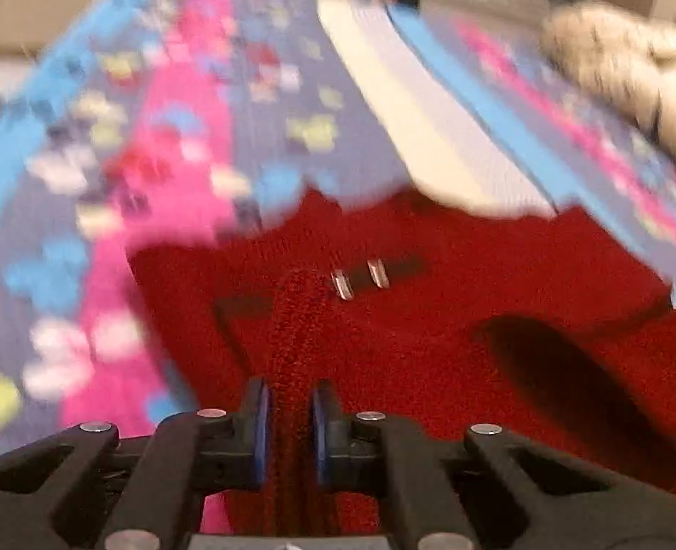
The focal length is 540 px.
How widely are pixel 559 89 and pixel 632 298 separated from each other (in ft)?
3.25

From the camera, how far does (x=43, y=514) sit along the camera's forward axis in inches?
2.38

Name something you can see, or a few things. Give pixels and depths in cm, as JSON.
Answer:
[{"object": "patterned bedsheet", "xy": [134, 152], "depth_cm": 50.1}, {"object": "red knitted garment", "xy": [449, 298], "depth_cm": 37.6}]

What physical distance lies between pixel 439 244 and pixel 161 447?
371 mm

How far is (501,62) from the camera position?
4.144 feet

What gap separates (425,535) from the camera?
0.06m

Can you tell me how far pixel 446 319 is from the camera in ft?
1.17

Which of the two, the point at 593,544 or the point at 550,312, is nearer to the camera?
the point at 593,544

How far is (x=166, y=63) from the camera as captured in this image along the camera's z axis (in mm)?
725

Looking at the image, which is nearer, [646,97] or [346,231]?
[346,231]

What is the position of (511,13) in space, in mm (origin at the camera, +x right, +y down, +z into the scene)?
(749, -1089, 1971)

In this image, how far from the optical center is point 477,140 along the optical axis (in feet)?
2.42

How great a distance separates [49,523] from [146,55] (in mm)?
817

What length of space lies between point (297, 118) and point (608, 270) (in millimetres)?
412

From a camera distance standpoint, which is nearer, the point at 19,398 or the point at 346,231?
the point at 19,398

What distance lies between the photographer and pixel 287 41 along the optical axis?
3.057 feet

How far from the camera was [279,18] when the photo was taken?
1.08 metres

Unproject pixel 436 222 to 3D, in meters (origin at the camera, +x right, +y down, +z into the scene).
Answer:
(0.087, -0.046, 0.467)
